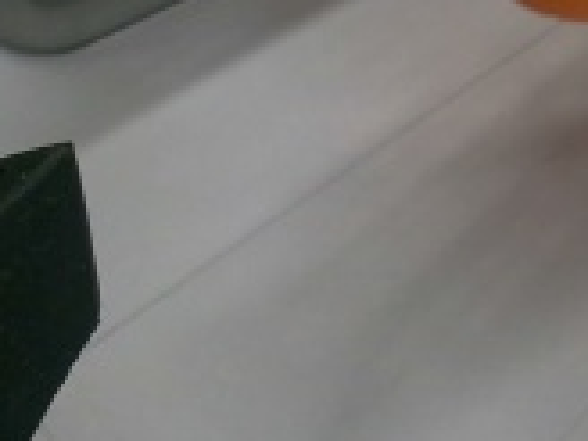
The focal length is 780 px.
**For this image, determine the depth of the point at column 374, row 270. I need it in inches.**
8.1 in

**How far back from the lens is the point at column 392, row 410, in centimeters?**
18.5 cm

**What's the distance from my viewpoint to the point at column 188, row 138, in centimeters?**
22.1 cm

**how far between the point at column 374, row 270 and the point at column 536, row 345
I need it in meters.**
0.047 m

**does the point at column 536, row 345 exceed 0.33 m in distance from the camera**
nope

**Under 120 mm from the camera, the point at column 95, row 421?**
nope

